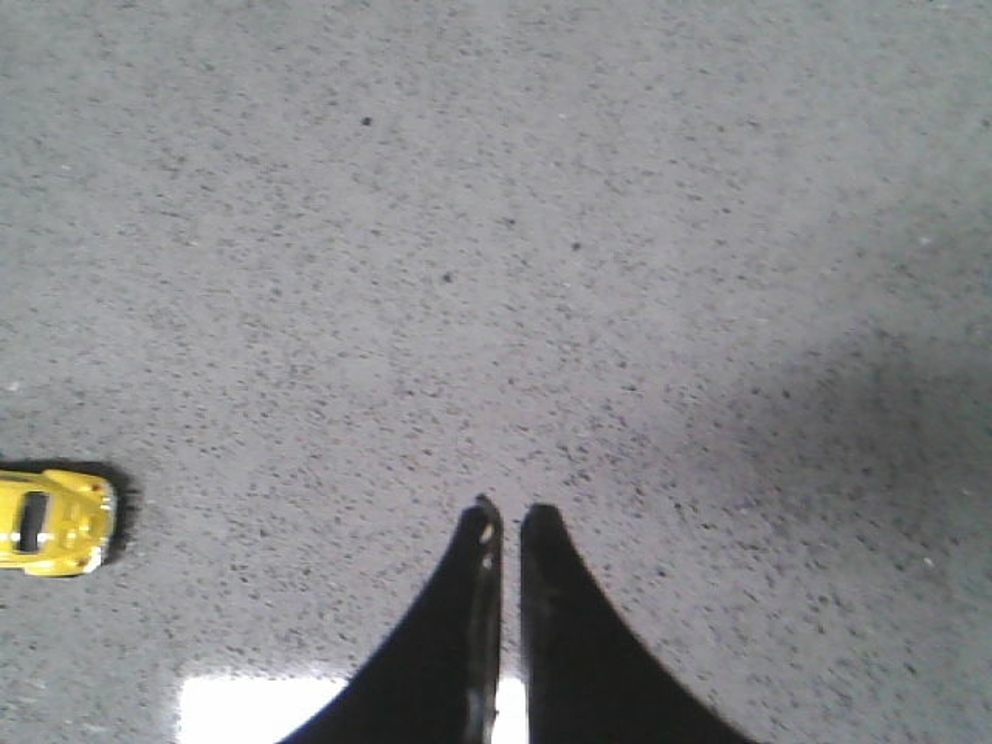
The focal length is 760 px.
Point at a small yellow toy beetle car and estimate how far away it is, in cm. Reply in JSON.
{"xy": [56, 512], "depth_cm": 32.4}
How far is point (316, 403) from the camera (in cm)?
34.4
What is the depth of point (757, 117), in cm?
32.8
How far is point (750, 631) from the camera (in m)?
0.284
